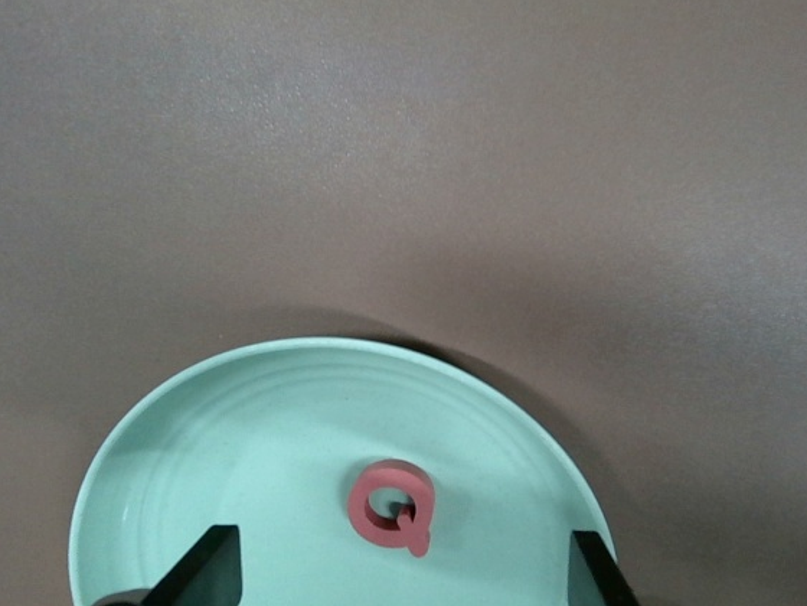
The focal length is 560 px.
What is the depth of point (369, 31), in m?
0.179
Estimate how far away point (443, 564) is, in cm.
21.9
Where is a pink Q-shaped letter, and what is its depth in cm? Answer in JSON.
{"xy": [409, 531], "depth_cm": 20.9}
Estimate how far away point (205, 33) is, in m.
0.182
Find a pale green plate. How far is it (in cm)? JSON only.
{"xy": [258, 437], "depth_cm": 21.0}
